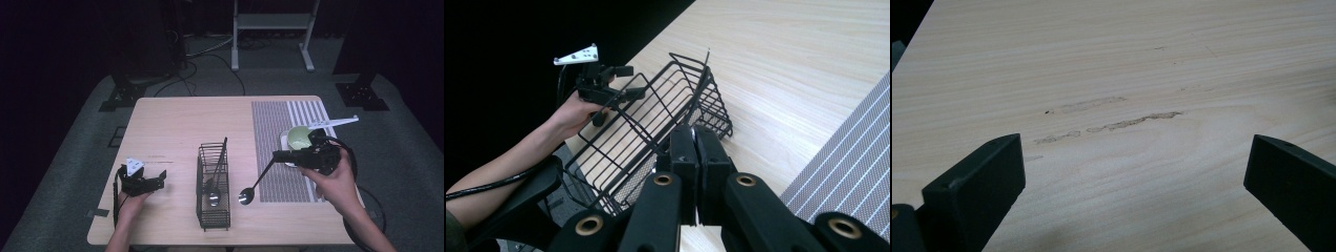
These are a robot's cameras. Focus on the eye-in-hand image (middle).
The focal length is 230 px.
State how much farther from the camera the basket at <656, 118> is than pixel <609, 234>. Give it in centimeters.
39.9 cm.
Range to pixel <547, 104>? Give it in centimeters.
106.7 cm.
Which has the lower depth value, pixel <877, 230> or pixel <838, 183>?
Pixel <877, 230>.
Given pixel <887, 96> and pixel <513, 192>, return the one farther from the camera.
Pixel <513, 192>.
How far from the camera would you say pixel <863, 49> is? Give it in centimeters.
34.4 cm.
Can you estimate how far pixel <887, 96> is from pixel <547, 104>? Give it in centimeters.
115.3 cm.
